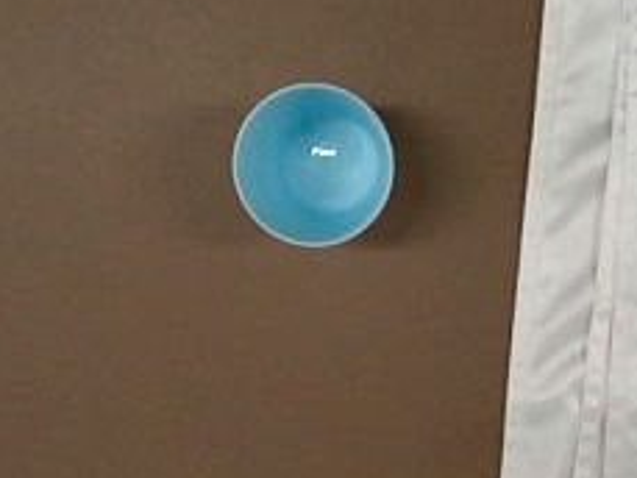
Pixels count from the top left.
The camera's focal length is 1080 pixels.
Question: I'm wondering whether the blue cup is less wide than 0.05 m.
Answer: no

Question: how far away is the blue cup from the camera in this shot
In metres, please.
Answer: 0.587 m

